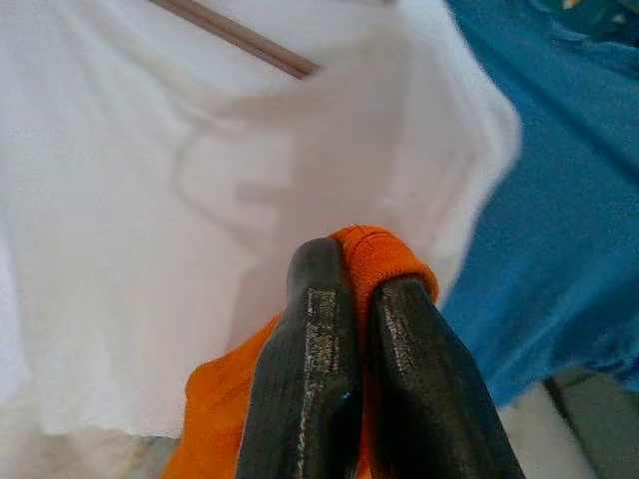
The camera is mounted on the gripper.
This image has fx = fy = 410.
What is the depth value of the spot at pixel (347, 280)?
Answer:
In this image, the depth of the spot at pixel (347, 280) is roughly 7.7 cm.
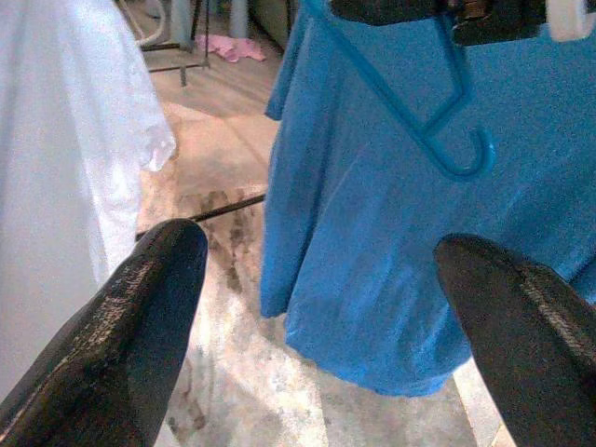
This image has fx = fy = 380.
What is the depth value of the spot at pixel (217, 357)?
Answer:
In this image, the depth of the spot at pixel (217, 357) is roughly 74.9 cm.
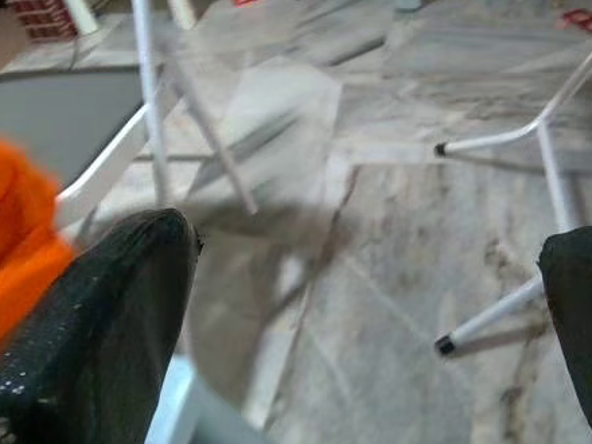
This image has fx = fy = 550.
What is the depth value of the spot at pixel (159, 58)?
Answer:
In this image, the depth of the spot at pixel (159, 58) is roughly 77.8 cm.
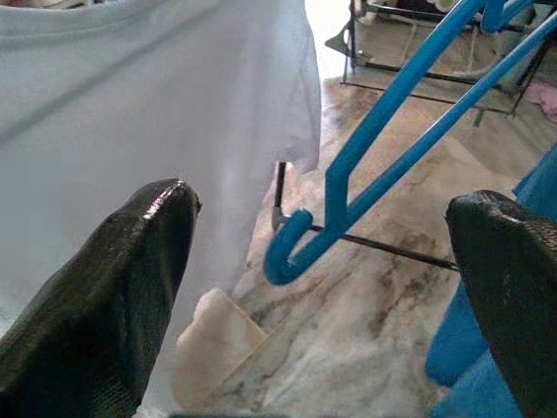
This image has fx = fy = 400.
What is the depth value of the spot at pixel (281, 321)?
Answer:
In this image, the depth of the spot at pixel (281, 321) is roughly 85.2 cm.
